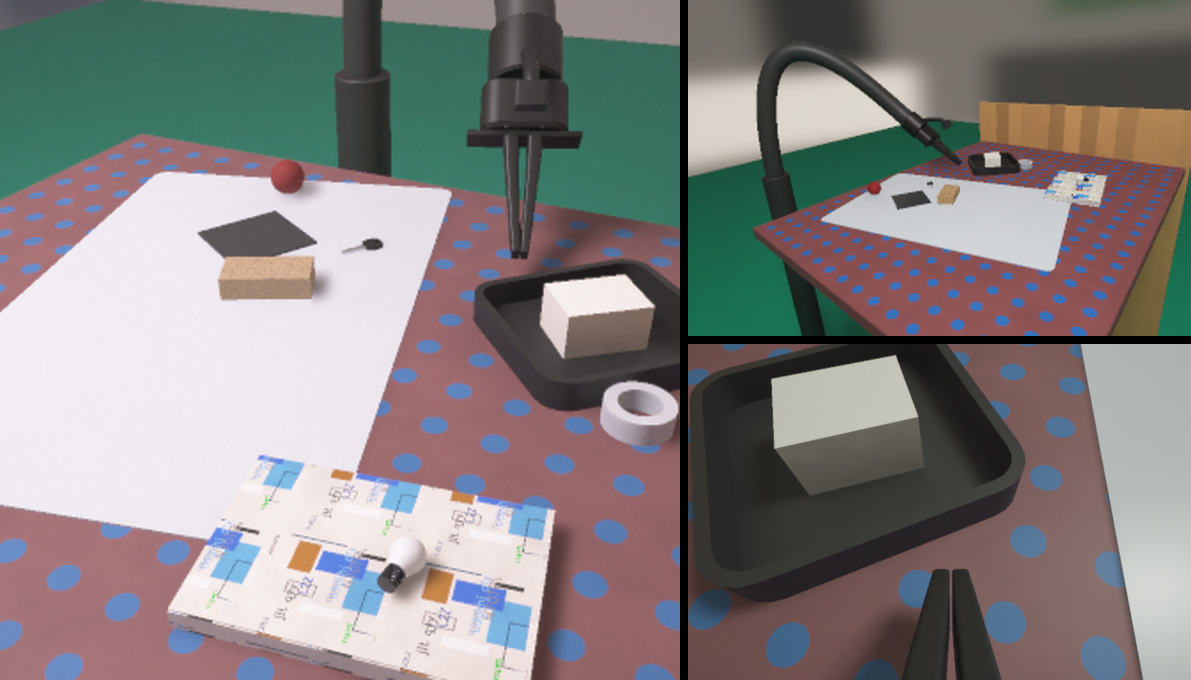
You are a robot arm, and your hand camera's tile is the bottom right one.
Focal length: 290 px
[request] In this wrist-cam shot, is the block located at (846,425) on the left or the right side of the fingers?
[reply] Left!
[request] For alignment with the block located at (846,425), how much vertical motion in the tool frame does the gripper need? (Unit: meters)
[reply] About 0.063m up.
[request] Sideways adjustment for the tray located at (788,520)? (Unit: meters)
[reply] I'd say 0.093m to the left.
